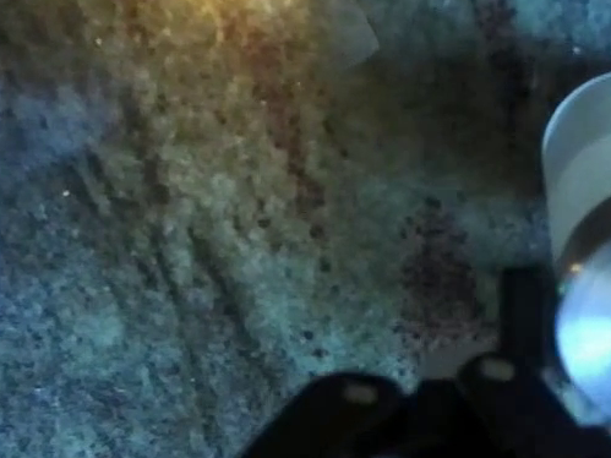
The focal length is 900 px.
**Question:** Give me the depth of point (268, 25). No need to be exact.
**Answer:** 229 millimeters

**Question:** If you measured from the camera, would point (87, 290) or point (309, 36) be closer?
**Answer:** Point (309, 36)

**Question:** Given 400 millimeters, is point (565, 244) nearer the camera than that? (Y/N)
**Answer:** Y

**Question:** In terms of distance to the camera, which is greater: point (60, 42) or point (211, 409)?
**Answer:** Point (211, 409)

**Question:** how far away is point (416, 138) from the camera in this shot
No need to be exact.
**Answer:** 233 millimeters

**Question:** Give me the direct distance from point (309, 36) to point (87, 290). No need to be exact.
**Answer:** 100 millimeters

